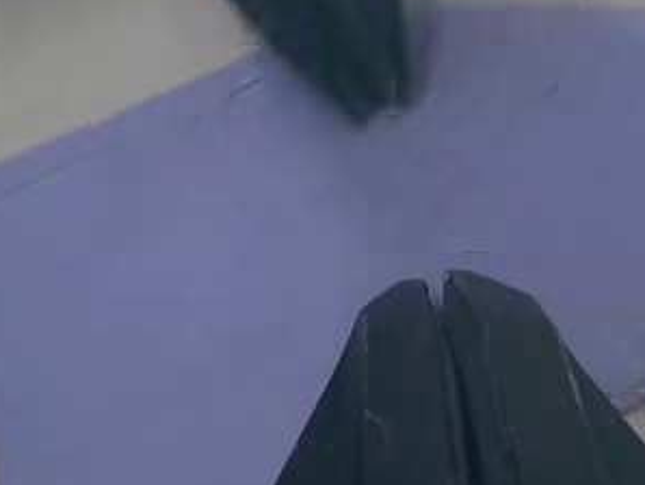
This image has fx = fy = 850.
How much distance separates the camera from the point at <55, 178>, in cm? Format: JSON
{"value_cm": 12.2}
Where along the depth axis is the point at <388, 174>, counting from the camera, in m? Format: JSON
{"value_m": 0.108}
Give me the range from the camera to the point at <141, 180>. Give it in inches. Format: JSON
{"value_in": 4.6}
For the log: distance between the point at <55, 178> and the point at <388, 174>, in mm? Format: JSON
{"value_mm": 48}
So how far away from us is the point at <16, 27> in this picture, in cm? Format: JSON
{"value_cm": 14.3}
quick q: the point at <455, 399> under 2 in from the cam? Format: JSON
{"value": false}
